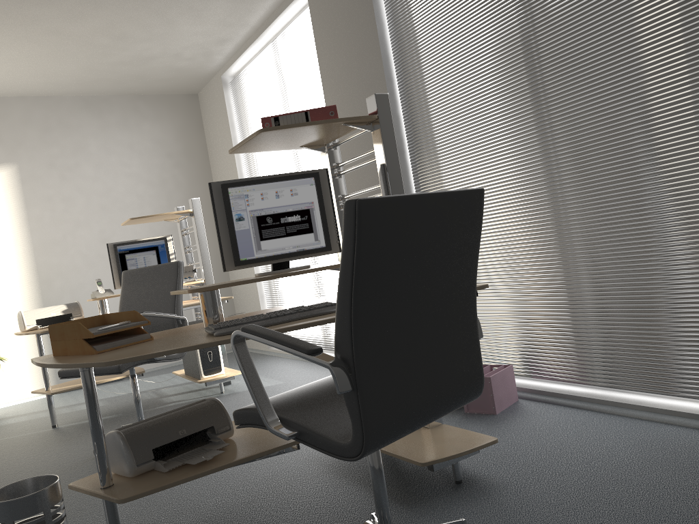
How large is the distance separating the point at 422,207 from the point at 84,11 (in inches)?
160

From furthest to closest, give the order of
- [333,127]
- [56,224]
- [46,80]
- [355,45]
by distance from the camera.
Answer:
[56,224] > [46,80] > [355,45] > [333,127]

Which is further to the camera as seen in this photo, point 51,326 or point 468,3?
point 468,3

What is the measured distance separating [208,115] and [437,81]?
387 cm

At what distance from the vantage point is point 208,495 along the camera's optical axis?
2599 mm

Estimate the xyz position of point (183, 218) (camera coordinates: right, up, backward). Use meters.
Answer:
(-1.45, 0.38, -5.29)

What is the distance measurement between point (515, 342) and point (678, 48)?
1.66 m

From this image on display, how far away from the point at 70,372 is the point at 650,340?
2993 millimetres

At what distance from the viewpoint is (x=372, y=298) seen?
1369 millimetres

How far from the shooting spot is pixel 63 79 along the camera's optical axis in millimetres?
5777

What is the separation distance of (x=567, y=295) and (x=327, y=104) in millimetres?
2393

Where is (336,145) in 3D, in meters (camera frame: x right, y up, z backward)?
(-0.06, 0.56, -2.91)

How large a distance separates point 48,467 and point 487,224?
2.85 meters

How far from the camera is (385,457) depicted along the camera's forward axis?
106 inches

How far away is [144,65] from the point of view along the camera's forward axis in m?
5.76

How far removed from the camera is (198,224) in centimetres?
496

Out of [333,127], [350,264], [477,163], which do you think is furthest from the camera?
[477,163]

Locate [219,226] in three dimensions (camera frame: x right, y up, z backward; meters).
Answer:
(-0.54, 0.15, -2.50)

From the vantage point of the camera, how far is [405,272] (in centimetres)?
144

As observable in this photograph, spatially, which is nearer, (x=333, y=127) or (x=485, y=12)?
(x=333, y=127)

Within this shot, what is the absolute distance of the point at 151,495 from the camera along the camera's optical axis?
270 cm

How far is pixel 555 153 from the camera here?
2.92m

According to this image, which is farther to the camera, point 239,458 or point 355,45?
point 355,45
